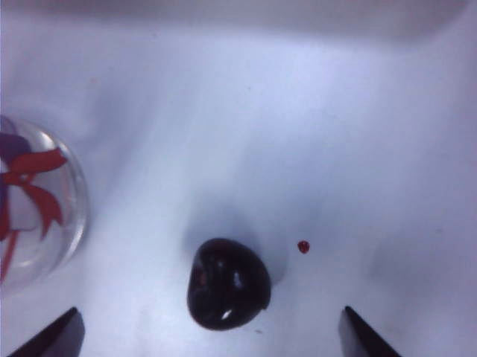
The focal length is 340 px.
Prompt: what's the forward distance to the cherry at pixel <229, 290> from the fingertips along the tool axis
Response: I'd say 0.5 inches.

